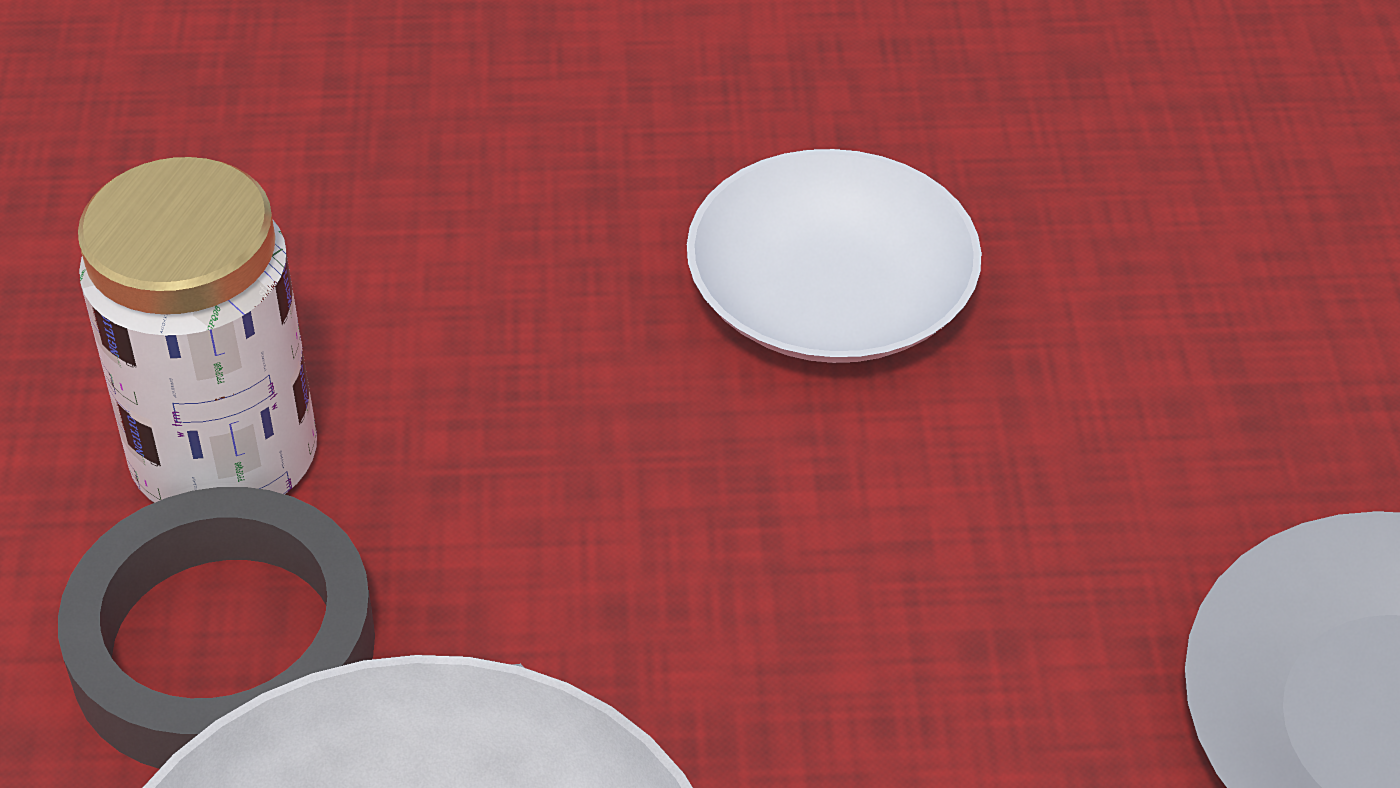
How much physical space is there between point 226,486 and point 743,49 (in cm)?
32.5

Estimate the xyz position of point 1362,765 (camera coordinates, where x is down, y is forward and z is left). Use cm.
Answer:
(12.3, 79.9, -21.9)

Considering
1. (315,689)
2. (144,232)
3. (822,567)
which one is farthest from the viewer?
(822,567)

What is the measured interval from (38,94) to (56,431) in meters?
0.19

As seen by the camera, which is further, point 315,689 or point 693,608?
point 693,608

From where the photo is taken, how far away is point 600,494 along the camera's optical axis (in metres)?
0.88

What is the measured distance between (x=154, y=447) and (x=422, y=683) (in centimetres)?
15.7

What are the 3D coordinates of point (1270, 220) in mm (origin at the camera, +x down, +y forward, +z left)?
(-70, 978, -231)

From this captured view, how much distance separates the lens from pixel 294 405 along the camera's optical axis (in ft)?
2.79

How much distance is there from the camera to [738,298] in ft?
3.07

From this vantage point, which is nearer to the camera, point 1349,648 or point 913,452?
point 1349,648

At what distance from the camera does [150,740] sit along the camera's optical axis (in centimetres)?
78.6

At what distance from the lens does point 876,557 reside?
0.86 metres

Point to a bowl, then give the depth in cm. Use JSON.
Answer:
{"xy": [833, 255], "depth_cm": 95.6}

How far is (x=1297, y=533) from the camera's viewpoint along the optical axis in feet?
2.78

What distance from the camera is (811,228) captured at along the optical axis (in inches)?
37.98

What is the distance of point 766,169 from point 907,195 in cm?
5.7

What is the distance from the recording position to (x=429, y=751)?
758mm
